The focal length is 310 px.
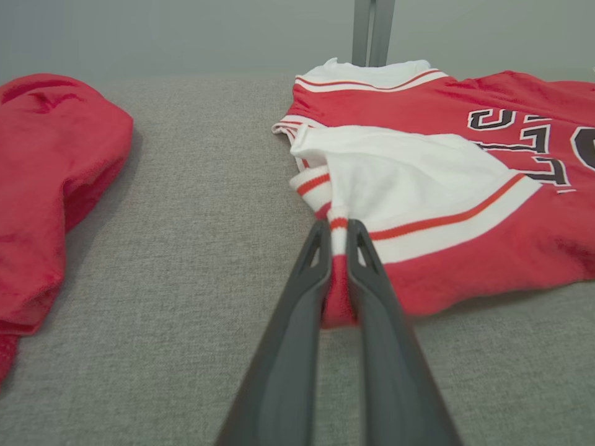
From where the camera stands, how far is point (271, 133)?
251 millimetres

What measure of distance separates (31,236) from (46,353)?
0.059 metres

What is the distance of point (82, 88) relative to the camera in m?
0.280

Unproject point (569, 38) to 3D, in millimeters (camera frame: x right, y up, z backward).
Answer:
(625, 426, -599)

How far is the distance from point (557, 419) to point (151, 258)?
20.9cm

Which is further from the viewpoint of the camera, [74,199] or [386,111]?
[386,111]

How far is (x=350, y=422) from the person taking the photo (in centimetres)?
12.2

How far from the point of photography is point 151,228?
19.0 cm

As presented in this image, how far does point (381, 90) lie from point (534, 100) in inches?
5.65

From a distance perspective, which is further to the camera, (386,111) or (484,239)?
(386,111)

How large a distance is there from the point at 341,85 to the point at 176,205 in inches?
7.51

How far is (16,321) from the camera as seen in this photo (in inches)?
5.63

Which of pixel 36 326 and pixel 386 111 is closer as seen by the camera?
pixel 36 326

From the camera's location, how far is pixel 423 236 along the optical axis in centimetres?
13.4

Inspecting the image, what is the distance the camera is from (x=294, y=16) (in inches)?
23.17

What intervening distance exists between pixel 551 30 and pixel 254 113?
2.486 ft

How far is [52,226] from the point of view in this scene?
0.537ft

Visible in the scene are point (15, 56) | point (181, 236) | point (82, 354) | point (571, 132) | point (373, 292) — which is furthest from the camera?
point (15, 56)

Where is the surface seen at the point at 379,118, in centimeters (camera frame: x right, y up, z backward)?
(6.9, 8.9, -24.7)

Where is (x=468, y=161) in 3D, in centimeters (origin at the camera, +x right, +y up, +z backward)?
(11.0, 4.0, -18.3)

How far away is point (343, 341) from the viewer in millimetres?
141

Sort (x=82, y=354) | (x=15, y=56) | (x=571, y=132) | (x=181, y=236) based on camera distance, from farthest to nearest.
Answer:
(x=15, y=56), (x=571, y=132), (x=181, y=236), (x=82, y=354)

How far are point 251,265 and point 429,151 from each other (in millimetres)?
130
